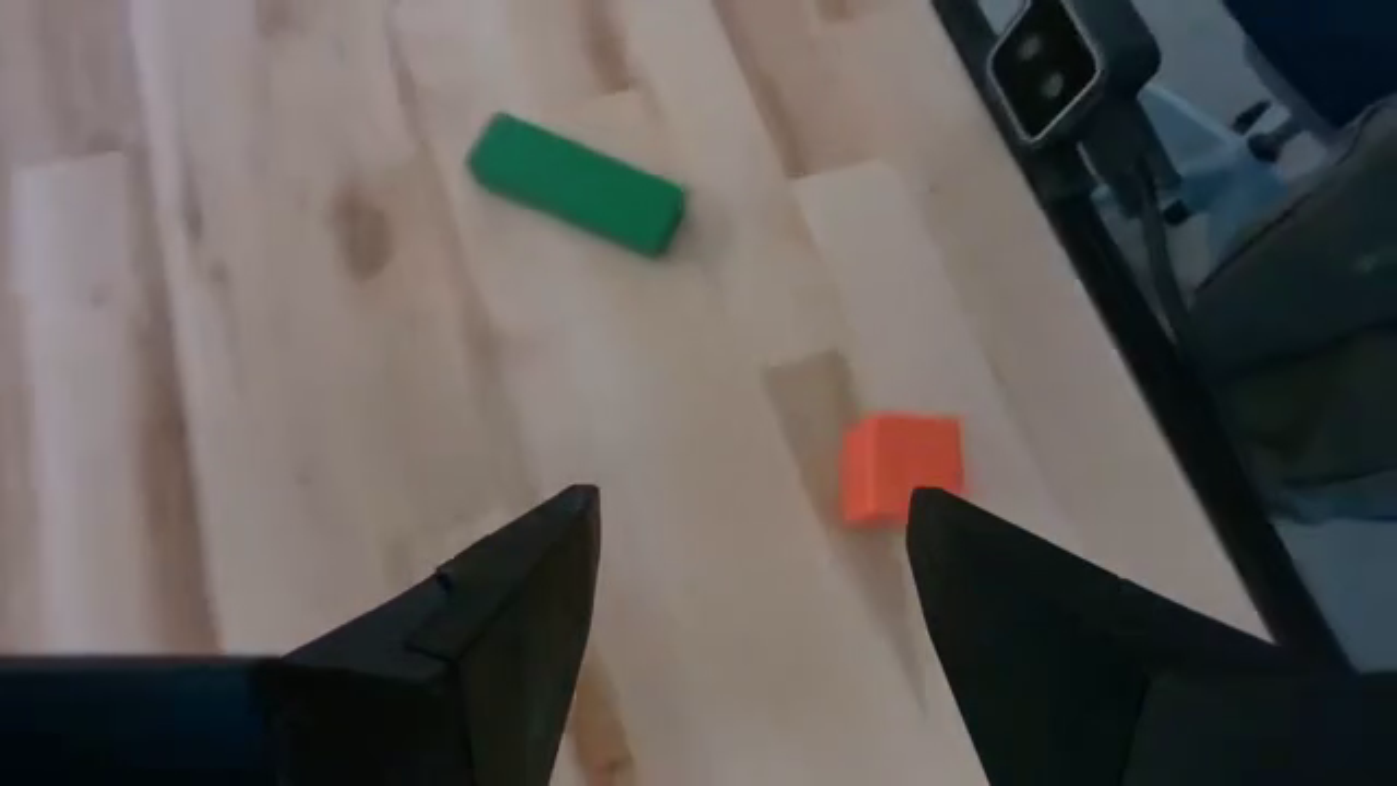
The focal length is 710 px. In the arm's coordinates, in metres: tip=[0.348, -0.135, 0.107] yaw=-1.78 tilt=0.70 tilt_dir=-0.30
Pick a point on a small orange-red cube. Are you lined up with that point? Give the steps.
Small orange-red cube: pixel (900, 459)
Going straight down, the gripper lands at: (708, 589)
Offset right in the image ≈ 0.056 m
Offset up in the image ≈ 0.035 m
Image right, in the arm's axes = (cos(yaw), sin(yaw)) = (cos(-1.78), sin(-1.78)) = (-0.208, -0.978)
Image up, in the arm's axes = (-sin(yaw), cos(yaw)) = (0.978, -0.208)
Move = offset right × image right + offset up × image up = 0.056 × (-0.208, -0.978) + 0.035 × (0.978, -0.208) = (0.023, -0.062) m
Goal = tip + move = (0.348, -0.135) + (0.023, -0.062) = (0.371, -0.197) m
Distance to move = √(0.023² + (-0.062)²) = 0.066 m
Lined up (within 0.02 m)? 0.066 ≥ 0.02, so no
